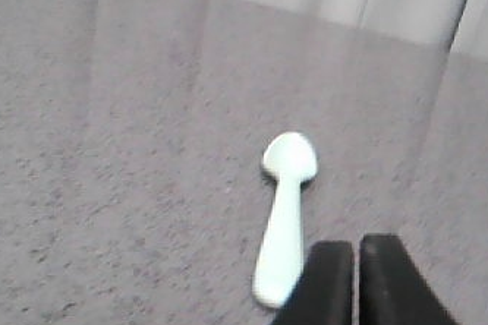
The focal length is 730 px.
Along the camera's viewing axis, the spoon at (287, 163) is 42.3 centimeters out.
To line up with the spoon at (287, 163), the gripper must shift left.
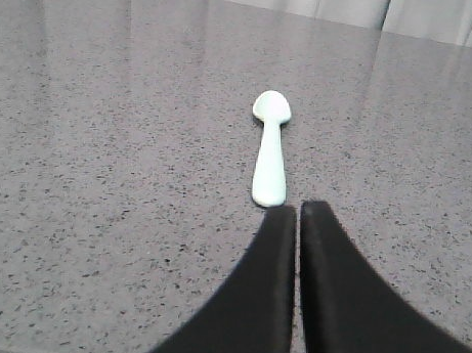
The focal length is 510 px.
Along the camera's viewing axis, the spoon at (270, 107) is 42.2 centimeters out.
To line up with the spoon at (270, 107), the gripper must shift left.
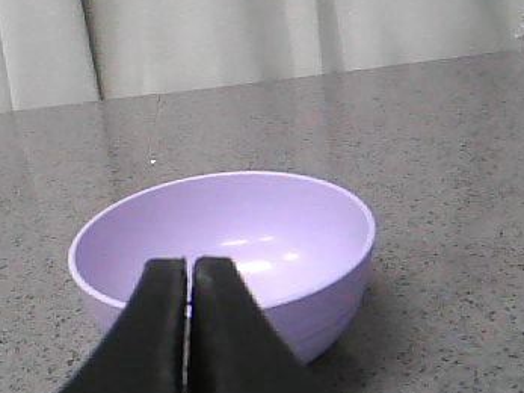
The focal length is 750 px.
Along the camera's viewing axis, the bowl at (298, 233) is 37.0 centimeters out.
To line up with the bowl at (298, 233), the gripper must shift right.
